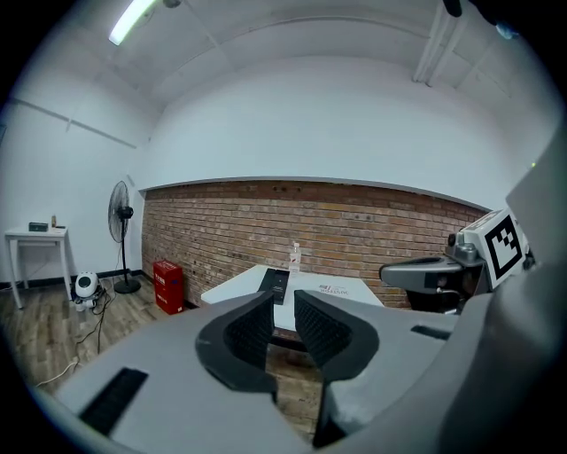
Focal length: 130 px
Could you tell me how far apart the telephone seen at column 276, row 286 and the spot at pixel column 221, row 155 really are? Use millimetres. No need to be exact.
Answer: approx. 1159 millimetres
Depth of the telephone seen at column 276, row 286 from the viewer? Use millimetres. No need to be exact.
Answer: approx. 570 millimetres
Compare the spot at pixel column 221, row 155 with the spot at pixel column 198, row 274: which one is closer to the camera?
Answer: the spot at pixel column 221, row 155
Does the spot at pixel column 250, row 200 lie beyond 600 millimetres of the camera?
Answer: yes
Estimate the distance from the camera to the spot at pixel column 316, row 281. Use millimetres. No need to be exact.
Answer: approx. 806 millimetres
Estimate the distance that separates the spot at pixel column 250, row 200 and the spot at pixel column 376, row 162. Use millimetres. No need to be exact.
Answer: approx. 1012 millimetres
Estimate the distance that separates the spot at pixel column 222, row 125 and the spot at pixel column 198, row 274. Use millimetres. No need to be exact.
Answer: approx. 1558 millimetres
